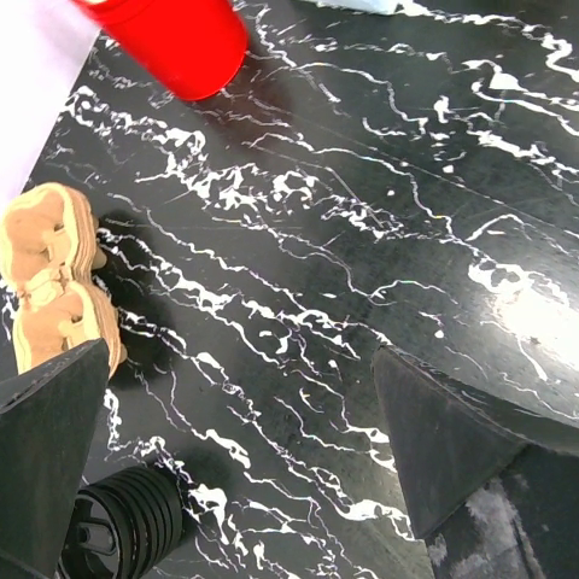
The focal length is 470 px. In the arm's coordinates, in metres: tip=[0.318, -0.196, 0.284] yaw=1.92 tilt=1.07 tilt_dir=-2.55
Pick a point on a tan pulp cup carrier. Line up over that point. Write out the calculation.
Tan pulp cup carrier: pixel (48, 252)
Where the gripper would land: (373, 364)
Gap right in the picture: about -0.340 m
Gap up in the picture: about 0.118 m
Picture right, in the arm's axes = (cos(yaw), sin(yaw)) = (cos(1.92), sin(1.92)) = (-0.342, 0.940)
Picture up, in the arm's axes = (-sin(yaw), cos(yaw)) = (-0.940, -0.342)
Move = gap right * picture right + gap up * picture up = -0.340 * (-0.342, 0.940) + 0.118 * (-0.940, -0.342) = (0.005, -0.360) m
New position = tip + move = (0.318, -0.196) + (0.005, -0.360) = (0.323, -0.556) m
Length of the move = sqrt(0.005^2 + (-0.360)^2) = 0.360 m
Already lined up (within 0.02 m)? 0.360 >= 0.02, so no
